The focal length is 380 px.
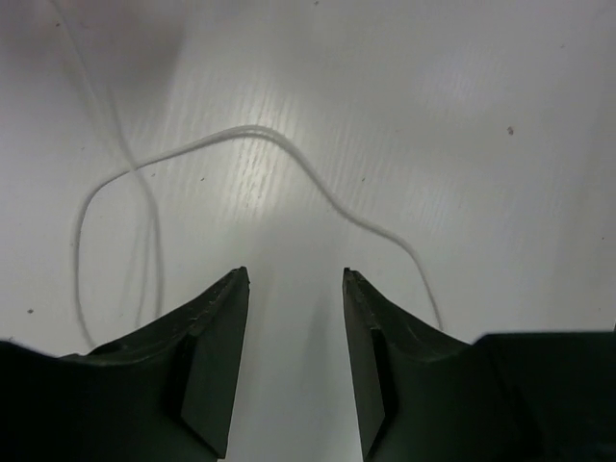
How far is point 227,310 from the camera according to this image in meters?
0.117

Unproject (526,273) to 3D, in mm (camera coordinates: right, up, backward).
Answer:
(132, -26, -230)

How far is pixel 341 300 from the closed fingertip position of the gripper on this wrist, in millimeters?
75

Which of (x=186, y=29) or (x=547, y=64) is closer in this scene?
(x=186, y=29)

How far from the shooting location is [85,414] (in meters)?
0.050

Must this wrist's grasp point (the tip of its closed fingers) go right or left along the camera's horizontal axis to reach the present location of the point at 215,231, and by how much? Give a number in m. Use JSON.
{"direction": "left", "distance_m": 0.046}

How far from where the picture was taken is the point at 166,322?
0.302 ft

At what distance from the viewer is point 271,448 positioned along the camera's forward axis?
0.215 metres

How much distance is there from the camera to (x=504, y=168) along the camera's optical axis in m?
0.227

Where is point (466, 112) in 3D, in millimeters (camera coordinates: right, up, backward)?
(92, 71, -223)

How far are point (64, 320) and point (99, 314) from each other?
0.73 inches

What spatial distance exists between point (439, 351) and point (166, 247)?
0.171 m

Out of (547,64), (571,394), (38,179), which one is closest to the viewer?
(571,394)

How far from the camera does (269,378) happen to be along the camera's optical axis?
0.213 metres

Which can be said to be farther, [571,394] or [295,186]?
[295,186]

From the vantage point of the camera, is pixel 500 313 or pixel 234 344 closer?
pixel 234 344

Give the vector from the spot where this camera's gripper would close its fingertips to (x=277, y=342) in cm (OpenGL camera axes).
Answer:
(-1.3, -4.4, -6.4)

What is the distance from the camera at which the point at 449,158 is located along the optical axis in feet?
0.730

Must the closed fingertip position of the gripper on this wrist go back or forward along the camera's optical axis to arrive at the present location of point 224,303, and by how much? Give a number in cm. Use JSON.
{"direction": "back", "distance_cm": 3.7}

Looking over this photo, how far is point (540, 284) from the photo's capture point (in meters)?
0.231

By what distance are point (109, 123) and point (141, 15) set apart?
2.37 inches

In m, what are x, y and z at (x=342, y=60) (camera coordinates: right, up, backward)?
(0.017, 0.097, -0.213)

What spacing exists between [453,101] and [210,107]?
0.141 metres

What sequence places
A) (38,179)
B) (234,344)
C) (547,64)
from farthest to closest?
(547,64)
(38,179)
(234,344)

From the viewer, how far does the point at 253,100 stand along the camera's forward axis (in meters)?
0.208

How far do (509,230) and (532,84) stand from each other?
0.090 m

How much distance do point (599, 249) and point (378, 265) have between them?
143 millimetres
